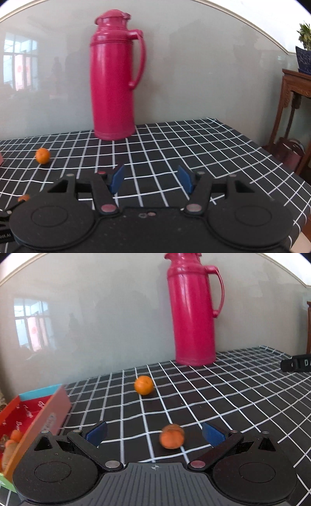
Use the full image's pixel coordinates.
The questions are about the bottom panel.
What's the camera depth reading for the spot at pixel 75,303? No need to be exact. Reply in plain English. 36 cm from the camera.
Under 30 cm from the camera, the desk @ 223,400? yes
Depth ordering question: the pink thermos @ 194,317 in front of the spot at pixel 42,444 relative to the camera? no
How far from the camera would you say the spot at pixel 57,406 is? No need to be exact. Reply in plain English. Depth: 23 cm.
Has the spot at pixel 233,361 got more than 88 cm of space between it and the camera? no
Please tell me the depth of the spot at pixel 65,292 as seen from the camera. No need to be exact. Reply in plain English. Somewhere near 33 cm.
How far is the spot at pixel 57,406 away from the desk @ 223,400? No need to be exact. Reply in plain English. I get 31 cm.
